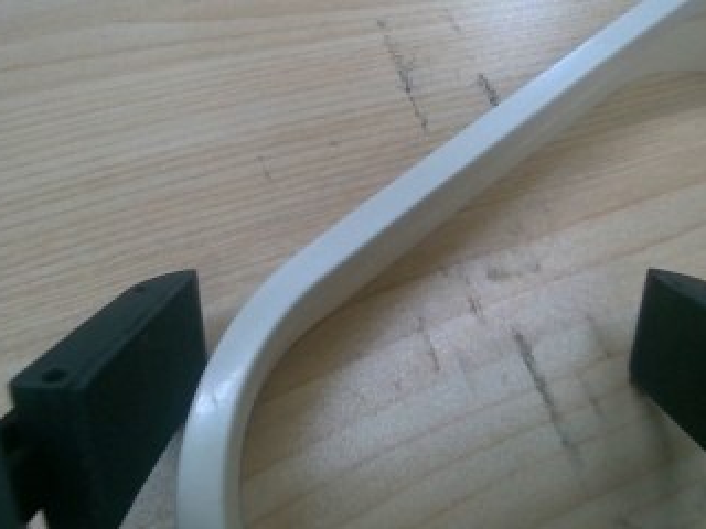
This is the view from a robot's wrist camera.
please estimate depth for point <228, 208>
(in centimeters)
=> ~11.7 cm
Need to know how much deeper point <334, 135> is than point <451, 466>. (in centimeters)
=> ~3.4 cm
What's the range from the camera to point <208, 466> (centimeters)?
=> ~7.2 cm
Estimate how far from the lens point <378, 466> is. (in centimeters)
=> ~9.2 cm
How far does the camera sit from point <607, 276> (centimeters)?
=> ~10.7 cm
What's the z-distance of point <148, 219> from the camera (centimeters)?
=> ~11.7 cm
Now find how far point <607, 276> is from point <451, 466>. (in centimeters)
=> ~5.5 cm
